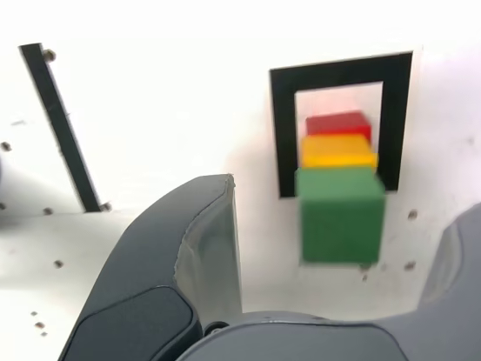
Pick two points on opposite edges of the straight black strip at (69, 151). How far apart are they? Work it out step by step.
Real span: about 14.8 cm
Endpoints: (29, 44), (92, 211)
Apparent span = sqrt((92 - 29)^2 + (211 - 44)^2) = 178 px
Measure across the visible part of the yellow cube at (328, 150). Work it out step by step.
Real span: about 4.1 cm
Endpoints: (301, 150), (372, 151)
Apparent span = sqrt((372 - 301)^2 + (151 - 150)^2) = 71 px
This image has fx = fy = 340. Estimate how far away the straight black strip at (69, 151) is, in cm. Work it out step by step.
Distance = focal length * real span / apparent span = 340 * 14.8 / 178 = 28.3 cm
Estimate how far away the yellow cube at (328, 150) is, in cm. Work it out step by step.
Distance = focal length * real span / apparent span = 340 * 4.1 / 71 = 19.6 cm
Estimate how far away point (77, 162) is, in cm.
30.5
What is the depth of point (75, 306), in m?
0.401
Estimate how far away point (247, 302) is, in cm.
35.8
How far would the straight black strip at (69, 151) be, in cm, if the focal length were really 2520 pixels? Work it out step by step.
Distance = focal length * real span / apparent span = 2520 * 14.8 / 178 = 209.5 cm
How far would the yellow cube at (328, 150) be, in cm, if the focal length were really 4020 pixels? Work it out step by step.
Distance = focal length * real span / apparent span = 4020 * 4.1 / 71 = 232.1 cm
